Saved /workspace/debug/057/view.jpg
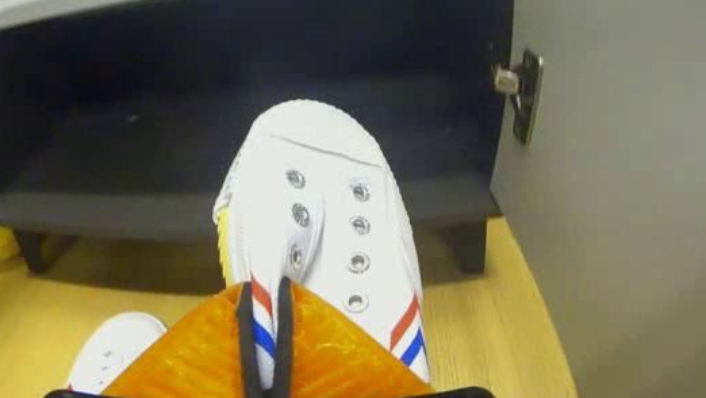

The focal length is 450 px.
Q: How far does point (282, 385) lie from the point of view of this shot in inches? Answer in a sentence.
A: The picture puts point (282, 385) at a depth of 3.5 inches.
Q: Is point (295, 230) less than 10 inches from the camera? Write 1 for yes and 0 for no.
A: 1
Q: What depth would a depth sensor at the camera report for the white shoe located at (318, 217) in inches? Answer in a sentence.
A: The white shoe located at (318, 217) appears at a camera distance of 6.2 inches.
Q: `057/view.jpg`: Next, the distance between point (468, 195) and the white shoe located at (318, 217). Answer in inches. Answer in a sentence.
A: The vector from point (468, 195) to the white shoe located at (318, 217) has a length of 7.3 inches.
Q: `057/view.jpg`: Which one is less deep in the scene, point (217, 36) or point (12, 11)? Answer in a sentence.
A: Of the two, point (217, 36) and point (12, 11), the one nearest the camera is point (12, 11).
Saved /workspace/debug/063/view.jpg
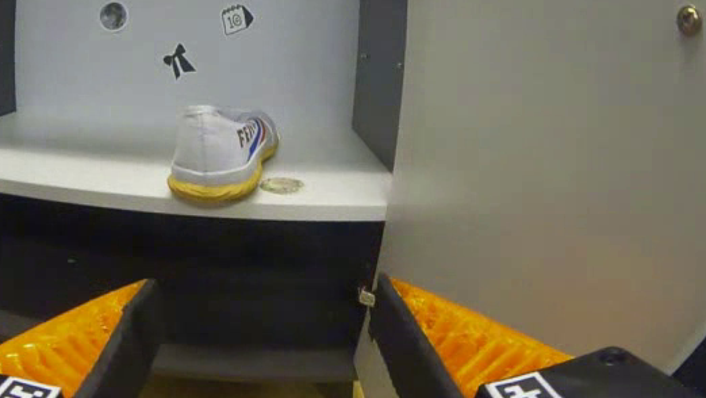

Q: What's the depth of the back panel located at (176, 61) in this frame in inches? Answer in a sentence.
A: Relative to the camera, the back panel located at (176, 61) sits at a depth of 19.1 inches.
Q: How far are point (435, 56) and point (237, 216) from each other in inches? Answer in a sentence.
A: distance from point (435, 56) to point (237, 216) is roughly 7.3 inches
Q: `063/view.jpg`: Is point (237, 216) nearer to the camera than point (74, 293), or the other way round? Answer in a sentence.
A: Out of point (74, 293) and point (237, 216), closest to the camera is point (237, 216).
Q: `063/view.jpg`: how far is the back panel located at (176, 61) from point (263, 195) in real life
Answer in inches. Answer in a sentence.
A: The distance separating point (263, 195) and the back panel located at (176, 61) is roughly 11.7 inches.
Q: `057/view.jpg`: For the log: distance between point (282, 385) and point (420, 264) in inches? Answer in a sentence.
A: The segment joining point (282, 385) and point (420, 264) has a length of 13.3 inches.
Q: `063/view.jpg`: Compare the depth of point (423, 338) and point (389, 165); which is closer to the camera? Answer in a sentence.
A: Weighing point (423, 338) against point (389, 165) for camera distance, the nearer is point (423, 338).
